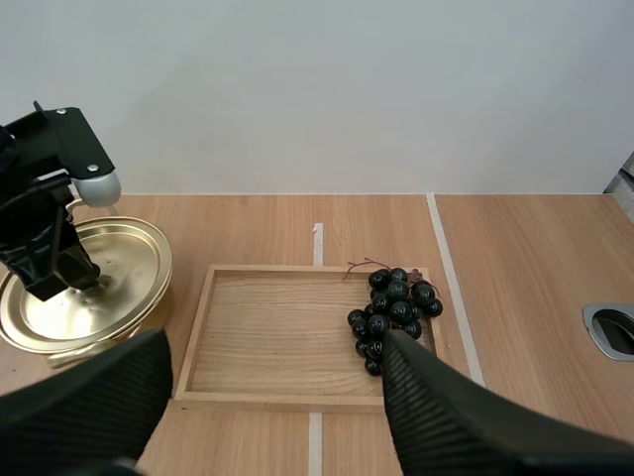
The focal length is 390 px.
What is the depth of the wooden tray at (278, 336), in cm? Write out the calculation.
Real size ≈ 17.3 cm
Edges: (189, 339), (353, 341)
Apparent size = √((353 − 189)² + (341 − 339)²) = 164 px
Distance from the camera = focal length × real size ÷ apparent size = 390 × 17.3 ÷ 164 = 41.1 cm
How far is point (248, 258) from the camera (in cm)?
50.0
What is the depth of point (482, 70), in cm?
43.1
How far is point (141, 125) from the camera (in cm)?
49.1
